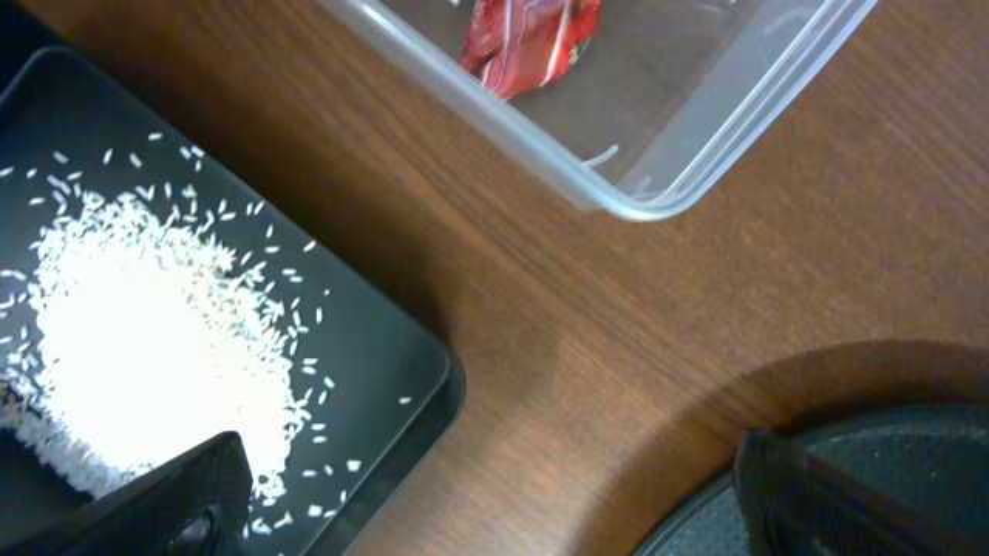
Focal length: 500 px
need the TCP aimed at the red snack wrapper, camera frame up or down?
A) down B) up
B
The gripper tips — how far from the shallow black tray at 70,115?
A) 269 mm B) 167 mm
A
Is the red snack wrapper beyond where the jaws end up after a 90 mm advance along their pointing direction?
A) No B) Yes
B
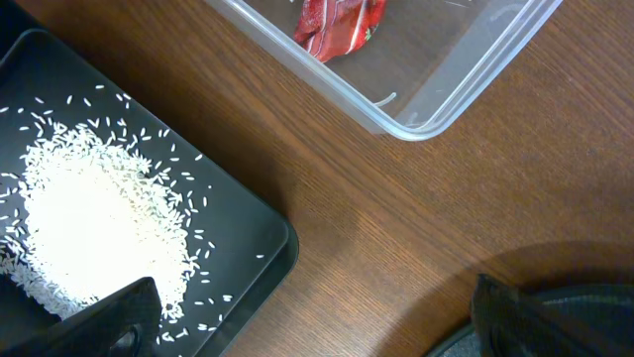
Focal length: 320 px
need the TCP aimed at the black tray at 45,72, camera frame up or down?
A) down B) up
B
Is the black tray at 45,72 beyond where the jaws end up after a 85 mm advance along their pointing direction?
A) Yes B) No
A
